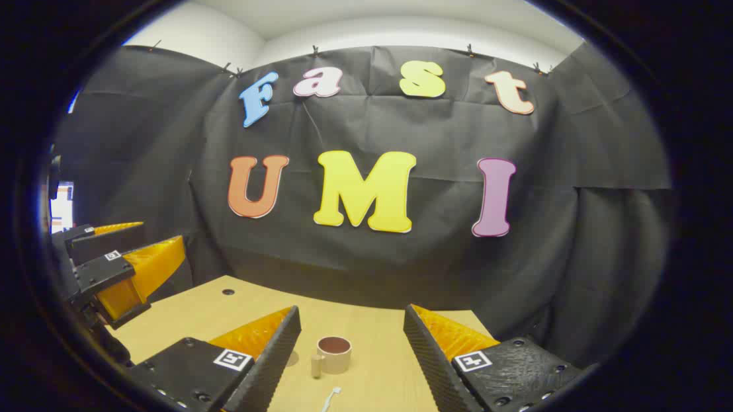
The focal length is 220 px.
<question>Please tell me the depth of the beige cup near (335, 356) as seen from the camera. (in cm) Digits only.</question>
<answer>32.0</answer>
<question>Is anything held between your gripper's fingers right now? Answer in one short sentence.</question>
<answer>No, your gripper is open and holding nothing.</answer>
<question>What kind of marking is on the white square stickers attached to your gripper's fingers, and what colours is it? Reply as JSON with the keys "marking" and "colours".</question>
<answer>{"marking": "square fiducial marker pattern", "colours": ["black", "white"]}</answer>
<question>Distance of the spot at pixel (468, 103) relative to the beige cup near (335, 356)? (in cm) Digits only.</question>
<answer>104.7</answer>
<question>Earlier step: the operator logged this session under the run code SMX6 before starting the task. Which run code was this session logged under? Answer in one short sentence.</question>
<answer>The session was logged under run code SMX6.</answer>
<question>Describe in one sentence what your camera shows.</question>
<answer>A fisheye view shows an open gripper with black and orange fingers over a light wooden table with a mug on it, another gripper at the left, and a black cloth backdrop bearing colourful letters that spell "Fast UMI".</answer>
